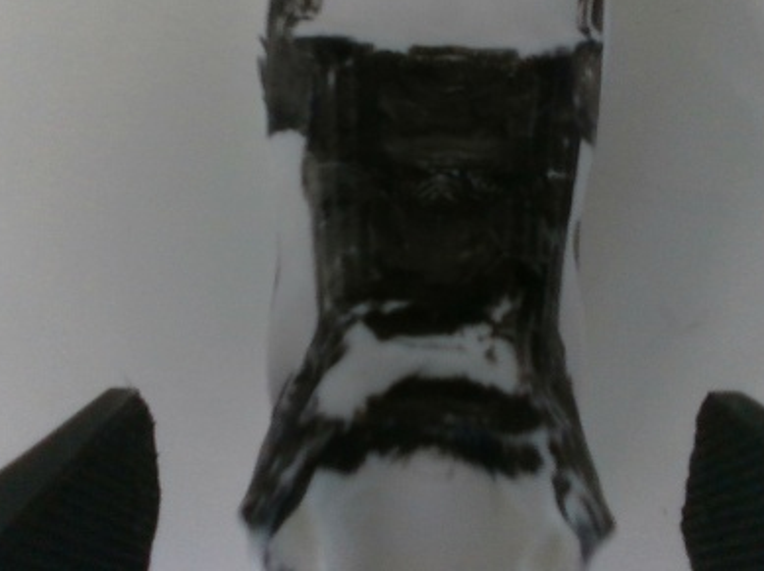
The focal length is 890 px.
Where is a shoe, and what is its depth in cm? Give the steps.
Pixel: (425, 238)
Endpoints: (275, 217), (578, 217)
Apparent span = 578 - 275 = 303 px
Actual span ~ 3.9 cm
Distance = focal length * actual span / apparent span = 890 * 3.9 / 303 = 11.5 cm
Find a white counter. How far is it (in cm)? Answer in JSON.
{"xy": [6, 159], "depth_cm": 15.5}
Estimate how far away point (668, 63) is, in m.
0.150
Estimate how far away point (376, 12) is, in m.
0.106
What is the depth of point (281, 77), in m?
0.112
